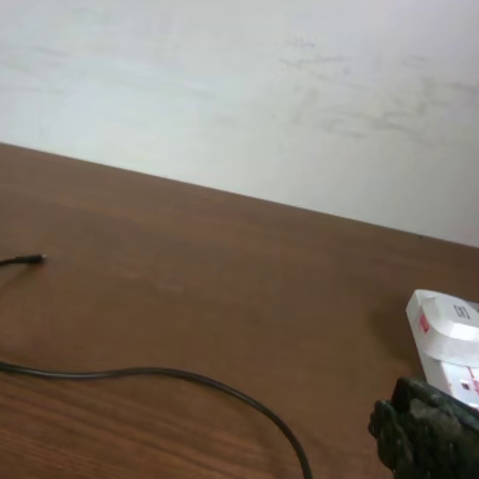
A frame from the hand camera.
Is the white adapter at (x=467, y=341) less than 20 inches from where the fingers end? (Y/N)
Y
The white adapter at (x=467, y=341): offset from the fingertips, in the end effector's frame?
right 8.3 inches / down 5.4 inches / forward 7.5 inches
